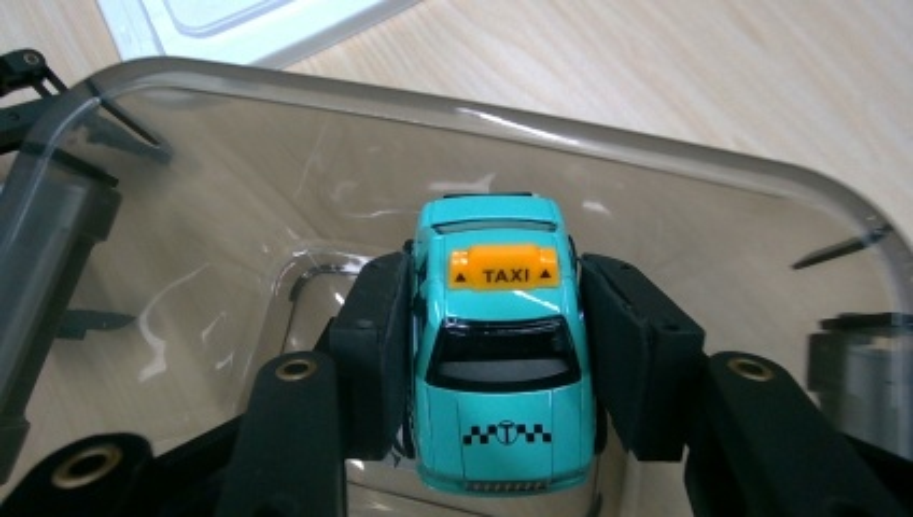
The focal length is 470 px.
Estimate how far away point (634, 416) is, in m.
0.07
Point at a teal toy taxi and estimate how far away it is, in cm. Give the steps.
Pixel: (502, 410)
Edges: (412, 344), (586, 344)
Apparent span = 586 - 412 = 174 px
Physical span ≈ 3.2 cm
Depth = focal length * physical span / apparent span = 470 * 3.2 / 174 = 8.6 cm
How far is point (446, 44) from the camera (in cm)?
28.2
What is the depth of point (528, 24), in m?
0.28
